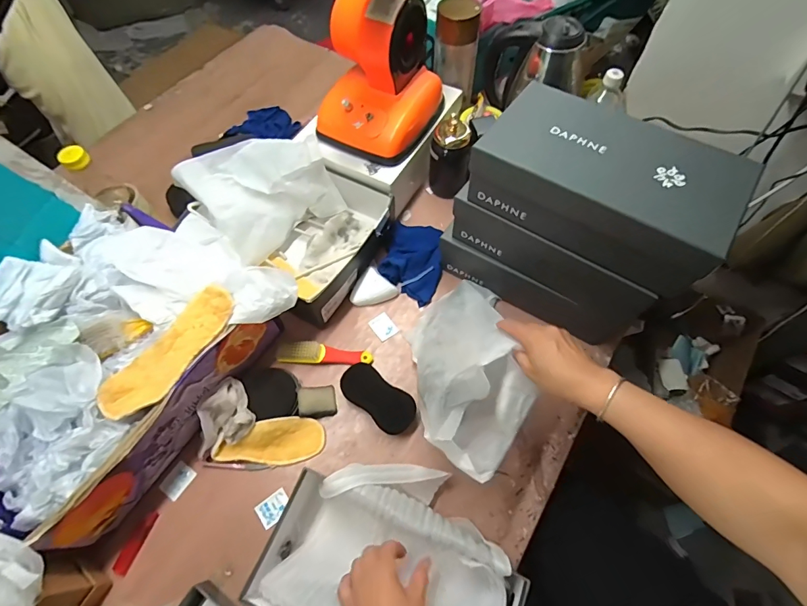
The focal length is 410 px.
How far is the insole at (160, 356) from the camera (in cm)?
54.0
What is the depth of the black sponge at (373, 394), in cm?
64.0
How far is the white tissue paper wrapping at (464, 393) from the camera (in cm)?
59.5
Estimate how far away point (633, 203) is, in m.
0.465
